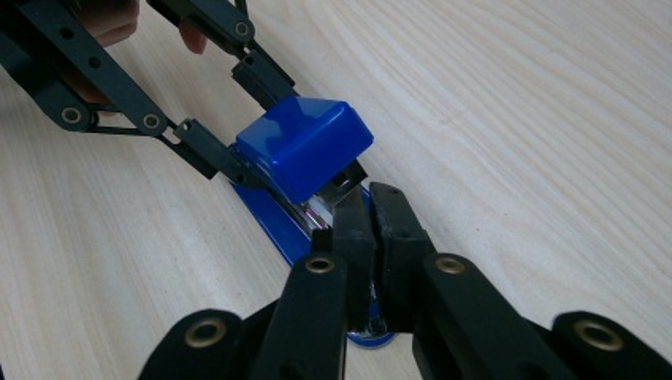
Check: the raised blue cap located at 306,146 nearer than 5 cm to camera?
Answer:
No
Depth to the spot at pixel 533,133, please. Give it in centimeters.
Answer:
19.8 cm
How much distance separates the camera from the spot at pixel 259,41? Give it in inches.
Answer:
9.3 in
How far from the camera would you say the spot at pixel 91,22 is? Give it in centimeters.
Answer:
13.9 cm
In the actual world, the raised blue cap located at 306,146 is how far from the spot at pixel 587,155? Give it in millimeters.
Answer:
183 mm
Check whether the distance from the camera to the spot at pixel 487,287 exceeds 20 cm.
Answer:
No
